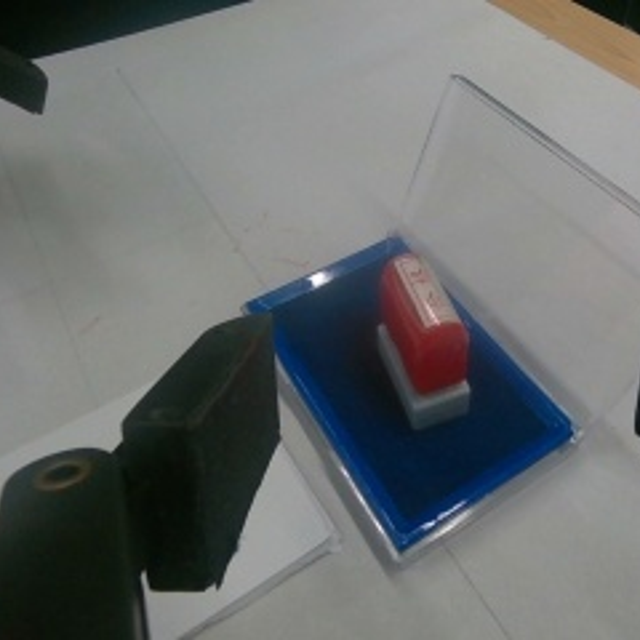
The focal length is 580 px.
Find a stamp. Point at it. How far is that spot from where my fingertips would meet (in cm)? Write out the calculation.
Where the fingertips would meet: pixel (452, 353), depth ≈ 11.2 cm
Stamp: pixel (422, 321), depth ≈ 20.0 cm
Forward = object depth - fingertip depth = 20.0 - 11.2 = 8.8 cm
Right of the fingertips ≈ -0.3 cm
Down from the fingertips ≈ -0.6 cm
Straight-line distance = sqrt(forward^2 + right^2 + down^2) = sqrt(8.8^2 + (-0.3)^2 + (-0.6)^2) = 8.8 cm
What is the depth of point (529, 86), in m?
0.411
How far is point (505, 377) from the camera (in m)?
0.239
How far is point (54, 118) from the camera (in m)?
0.388
